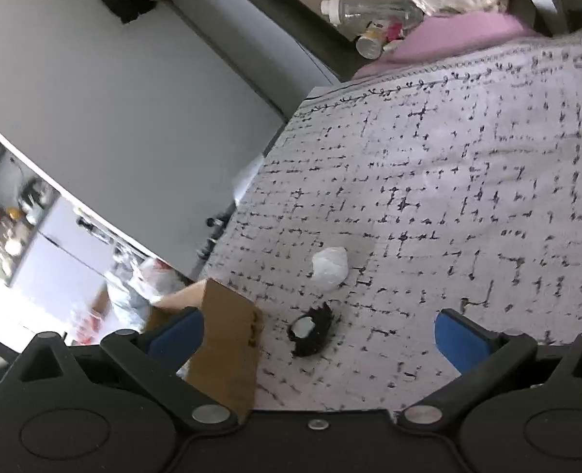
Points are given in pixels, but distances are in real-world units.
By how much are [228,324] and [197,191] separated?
1.22 metres

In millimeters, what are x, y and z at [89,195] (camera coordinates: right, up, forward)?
(-799, 152, 1264)

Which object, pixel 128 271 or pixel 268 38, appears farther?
pixel 128 271

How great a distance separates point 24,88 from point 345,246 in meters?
1.36

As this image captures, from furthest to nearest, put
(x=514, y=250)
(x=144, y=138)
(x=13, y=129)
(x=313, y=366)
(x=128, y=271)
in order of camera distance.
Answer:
1. (x=128, y=271)
2. (x=144, y=138)
3. (x=13, y=129)
4. (x=313, y=366)
5. (x=514, y=250)

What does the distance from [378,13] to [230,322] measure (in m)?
0.70

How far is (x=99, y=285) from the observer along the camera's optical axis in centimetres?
237.7

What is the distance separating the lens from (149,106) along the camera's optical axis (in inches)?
53.49

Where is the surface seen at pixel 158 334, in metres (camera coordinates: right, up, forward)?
(-0.040, -0.030, 0.102)

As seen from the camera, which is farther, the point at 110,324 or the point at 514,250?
the point at 110,324

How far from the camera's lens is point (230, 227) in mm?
635

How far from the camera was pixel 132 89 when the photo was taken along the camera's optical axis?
1.30 metres

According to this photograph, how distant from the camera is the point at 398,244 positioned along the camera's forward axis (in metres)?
0.37

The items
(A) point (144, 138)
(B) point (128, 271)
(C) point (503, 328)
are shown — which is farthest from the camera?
(B) point (128, 271)

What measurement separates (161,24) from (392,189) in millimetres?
1434

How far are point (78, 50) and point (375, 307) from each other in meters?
1.46

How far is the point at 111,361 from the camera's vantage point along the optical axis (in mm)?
77

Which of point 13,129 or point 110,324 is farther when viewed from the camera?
point 110,324

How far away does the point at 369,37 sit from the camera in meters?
0.69

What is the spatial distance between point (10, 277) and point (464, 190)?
2707mm

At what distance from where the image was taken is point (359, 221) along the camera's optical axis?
0.43m

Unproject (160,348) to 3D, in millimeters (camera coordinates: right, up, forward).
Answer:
(-40, -34, 101)

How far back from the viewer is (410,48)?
0.57m
